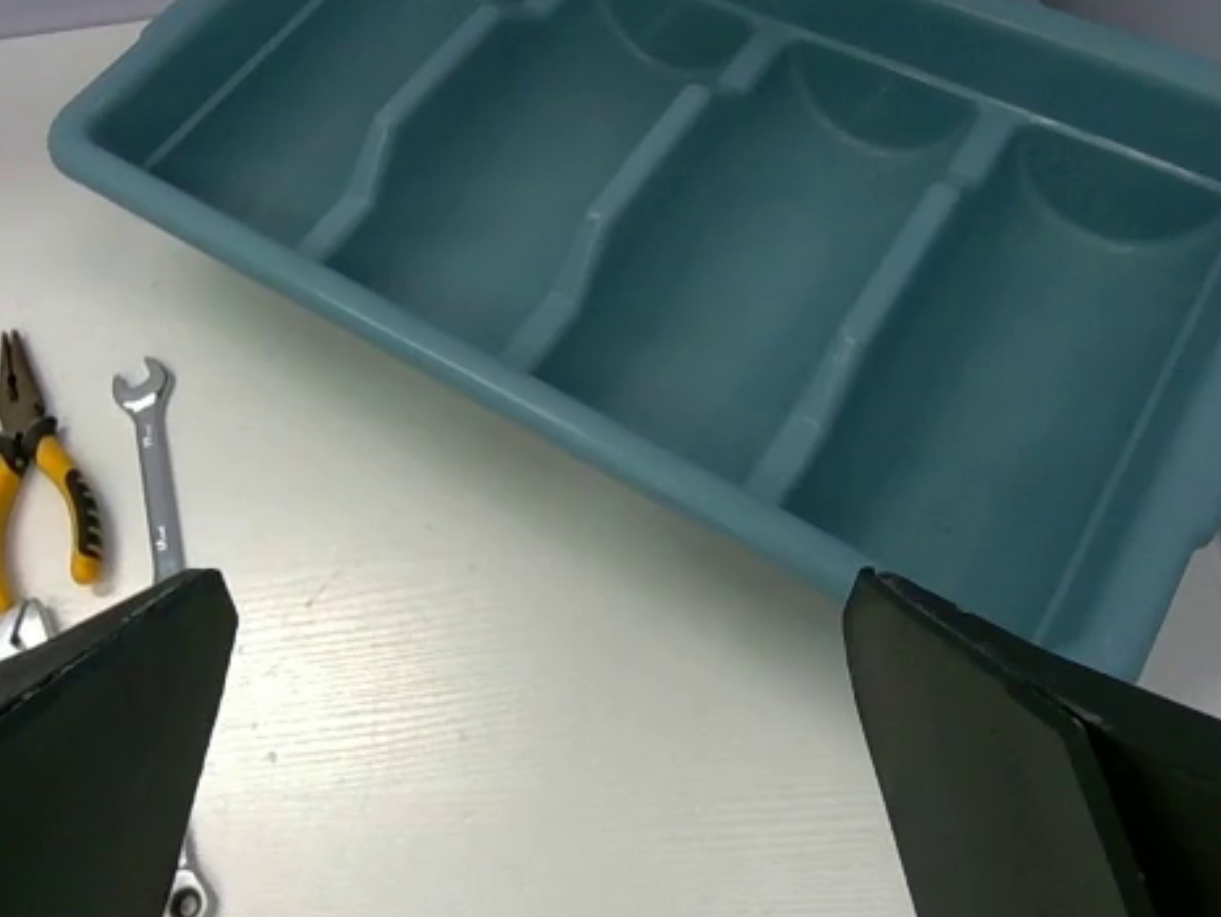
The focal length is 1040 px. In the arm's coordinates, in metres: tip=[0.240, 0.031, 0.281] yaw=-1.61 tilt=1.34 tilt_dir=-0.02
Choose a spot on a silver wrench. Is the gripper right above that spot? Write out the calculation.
Silver wrench: pixel (192, 905)
Spot straight below the gripper: (612, 839)
Gap right in the picture ≈ -0.165 m
Gap up in the picture ≈ -0.022 m
Picture right, in the arm's axes = (cos(yaw), sin(yaw)) = (cos(-1.61), sin(-1.61)) = (-0.039, -0.999)
Picture up, in the arm's axes = (-sin(yaw), cos(yaw)) = (0.999, -0.039)
Move = gap right × picture right + gap up × picture up = -0.165 × (-0.039, -0.999) + (-0.022) × (0.999, -0.039) = (-0.016, 0.166) m
New position = tip + move = (0.240, 0.031) + (-0.016, 0.166) = (0.224, 0.197) m
Distance to move = √((-0.016)² + 0.166²) = 0.167 m
Lined up (within 0.02 m)? 0.167 ≥ 0.02, so no
